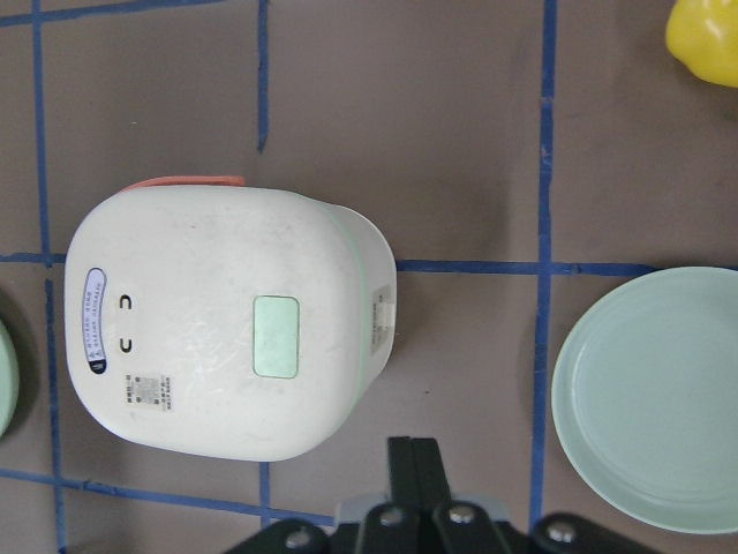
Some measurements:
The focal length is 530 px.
Pixel (382, 364) closer than pixel (294, 113)? Return a boolean.
True

Guess how far pixel (638, 62) is from the lens. In inches, please.
About 16.0 inches.

I'd like the distance from the camera to pixel (503, 214). In inches, please.
About 17.3 inches.

For this image, is the camera closer to pixel (389, 498) or not, when compared with pixel (549, 264)? Return a boolean.
True

What distance separates pixel (503, 214) from pixel (625, 43)? In inches, please.
I get 6.2 inches.

Depth estimate for pixel (625, 43), please. In inches, please.
About 16.1 inches.

Now find how far pixel (294, 113) is from pixel (638, 62). In inches, please.
Around 11.1 inches.

